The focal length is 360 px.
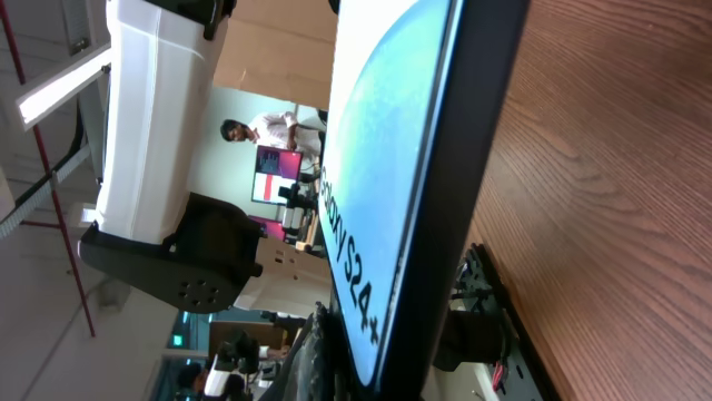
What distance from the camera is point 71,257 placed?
449.6 cm

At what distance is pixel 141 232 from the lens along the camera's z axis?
0.28 meters

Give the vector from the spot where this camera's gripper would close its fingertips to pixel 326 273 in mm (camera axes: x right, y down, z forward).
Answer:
(-27, 43, 282)

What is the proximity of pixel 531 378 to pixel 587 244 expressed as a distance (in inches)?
6.45

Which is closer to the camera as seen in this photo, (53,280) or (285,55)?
(285,55)

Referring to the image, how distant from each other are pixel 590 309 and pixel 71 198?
5.32m

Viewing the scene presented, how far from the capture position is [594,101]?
0.41m

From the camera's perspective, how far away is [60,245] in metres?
4.36

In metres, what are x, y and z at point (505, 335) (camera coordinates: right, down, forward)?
(0.195, 0.174, 0.456)

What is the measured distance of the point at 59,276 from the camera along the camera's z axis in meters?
4.37

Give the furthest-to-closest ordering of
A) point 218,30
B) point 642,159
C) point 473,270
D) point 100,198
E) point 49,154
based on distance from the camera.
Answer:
point 49,154 > point 473,270 > point 642,159 > point 100,198 > point 218,30

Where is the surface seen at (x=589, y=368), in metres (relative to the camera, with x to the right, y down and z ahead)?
(0.239, 0.171, 0.362)

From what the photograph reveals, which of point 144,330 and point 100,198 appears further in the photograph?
point 144,330

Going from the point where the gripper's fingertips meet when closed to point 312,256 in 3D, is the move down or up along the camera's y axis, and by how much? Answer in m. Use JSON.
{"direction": "down", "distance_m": 0.026}

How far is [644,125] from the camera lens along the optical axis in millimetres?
350

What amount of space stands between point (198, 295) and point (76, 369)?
5717 millimetres

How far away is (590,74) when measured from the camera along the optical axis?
0.43m

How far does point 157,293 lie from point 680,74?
0.51 m

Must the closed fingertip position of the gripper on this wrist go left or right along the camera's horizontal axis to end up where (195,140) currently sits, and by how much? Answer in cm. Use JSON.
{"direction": "left", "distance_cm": 11.4}

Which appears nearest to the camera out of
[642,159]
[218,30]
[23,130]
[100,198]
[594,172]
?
[218,30]

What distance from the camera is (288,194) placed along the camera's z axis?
3.61m

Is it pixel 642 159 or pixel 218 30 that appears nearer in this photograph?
pixel 218 30

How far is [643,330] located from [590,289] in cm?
6.3

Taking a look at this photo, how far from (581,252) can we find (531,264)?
80 mm

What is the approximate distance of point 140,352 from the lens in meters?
4.95

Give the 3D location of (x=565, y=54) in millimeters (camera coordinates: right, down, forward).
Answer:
(281, -191, 472)

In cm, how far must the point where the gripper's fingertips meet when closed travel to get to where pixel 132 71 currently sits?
21.4
